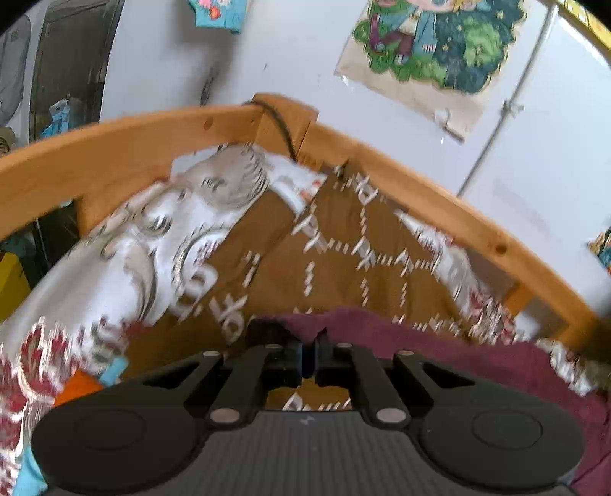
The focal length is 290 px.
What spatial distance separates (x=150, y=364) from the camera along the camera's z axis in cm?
15.0

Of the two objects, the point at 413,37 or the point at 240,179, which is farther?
the point at 413,37

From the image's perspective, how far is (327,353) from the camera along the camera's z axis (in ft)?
0.34

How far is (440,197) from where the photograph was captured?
0.42m

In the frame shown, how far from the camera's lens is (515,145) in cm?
37.9

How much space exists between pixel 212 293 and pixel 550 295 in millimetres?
576

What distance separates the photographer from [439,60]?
0.36 metres

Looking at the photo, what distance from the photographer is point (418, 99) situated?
16.00 inches

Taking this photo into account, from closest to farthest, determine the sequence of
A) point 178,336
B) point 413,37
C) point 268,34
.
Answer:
point 178,336
point 413,37
point 268,34

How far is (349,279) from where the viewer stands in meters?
0.27

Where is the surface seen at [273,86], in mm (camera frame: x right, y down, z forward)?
(-69, -351, 471)

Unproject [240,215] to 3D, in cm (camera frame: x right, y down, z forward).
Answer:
(-6.3, -4.7, 25.5)

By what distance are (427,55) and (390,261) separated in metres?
0.38

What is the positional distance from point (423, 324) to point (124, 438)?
344 millimetres

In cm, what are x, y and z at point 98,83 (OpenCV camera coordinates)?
(-67.8, -58.7, 57.2)

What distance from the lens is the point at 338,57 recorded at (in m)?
0.41

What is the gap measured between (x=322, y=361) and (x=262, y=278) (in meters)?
0.12

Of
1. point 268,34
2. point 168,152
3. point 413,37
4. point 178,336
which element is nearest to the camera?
point 178,336

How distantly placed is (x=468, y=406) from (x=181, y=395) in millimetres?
74

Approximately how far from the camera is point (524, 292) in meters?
0.42

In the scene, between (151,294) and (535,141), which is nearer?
(151,294)

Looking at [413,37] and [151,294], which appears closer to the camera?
[151,294]

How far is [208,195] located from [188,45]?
52.0 cm
